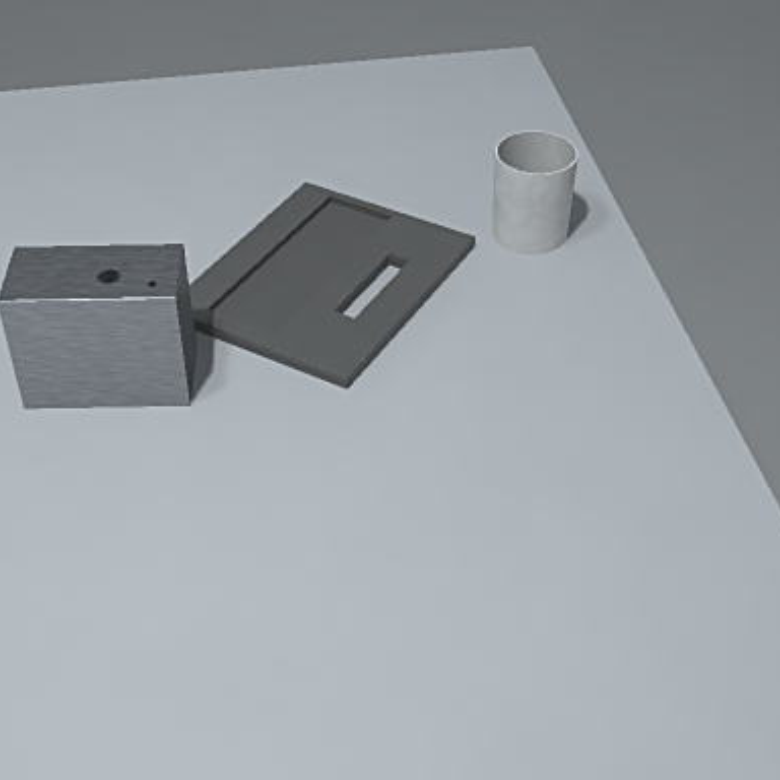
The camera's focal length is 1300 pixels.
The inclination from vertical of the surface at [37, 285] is 90 deg.
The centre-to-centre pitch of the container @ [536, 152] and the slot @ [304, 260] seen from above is 14.4 centimeters.
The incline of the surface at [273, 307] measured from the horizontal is 0 deg.
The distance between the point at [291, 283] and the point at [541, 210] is 15.4 centimeters.
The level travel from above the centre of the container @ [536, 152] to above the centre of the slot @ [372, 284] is 11.6 centimeters.
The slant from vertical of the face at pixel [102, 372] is 0 deg.
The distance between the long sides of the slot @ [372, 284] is 1.4 centimeters.
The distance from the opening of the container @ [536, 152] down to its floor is 5.4 centimeters.
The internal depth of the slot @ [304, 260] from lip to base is 0.5 centimeters.
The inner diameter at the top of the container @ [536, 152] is 4.6 centimeters.
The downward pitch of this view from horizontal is 42 deg.
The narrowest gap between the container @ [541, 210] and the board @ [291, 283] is 1.5 centimeters.
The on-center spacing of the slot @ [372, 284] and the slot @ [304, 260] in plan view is 4.7 centimeters.
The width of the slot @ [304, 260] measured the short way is 4.6 centimeters.
